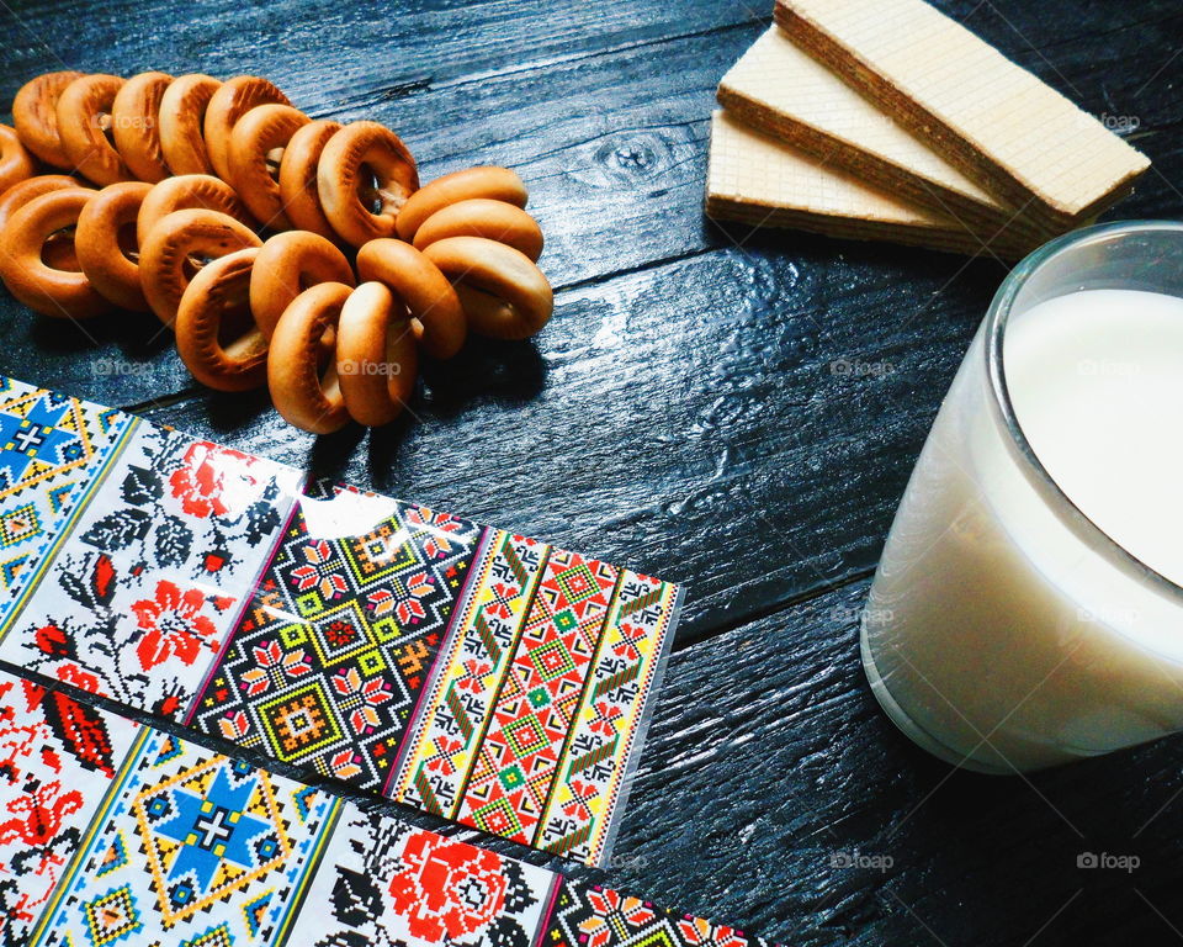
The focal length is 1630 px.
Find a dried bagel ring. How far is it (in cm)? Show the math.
Pixel: (307, 361)
Opposite edges: (304, 429), (313, 286)
Apparent size = sqrt((313 - 304)^2 + (429 - 286)^2) = 143 px
Real size: about 3.6 cm
Depth = focal length * real size / apparent size = 1630 * 3.6 / 143 = 41.0 cm
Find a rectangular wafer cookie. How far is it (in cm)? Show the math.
Pixel: (822, 197)
Opposite edges: (711, 163), (1019, 257)
Apparent size = sqrt((1019 - 711)^2 + (257 - 163)^2) = 322 px
Real size: about 9.2 cm
Depth = focal length * real size / apparent size = 1630 * 9.2 / 322 = 46.6 cm
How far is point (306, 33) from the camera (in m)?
0.499
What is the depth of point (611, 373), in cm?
44.8
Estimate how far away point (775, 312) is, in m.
0.459
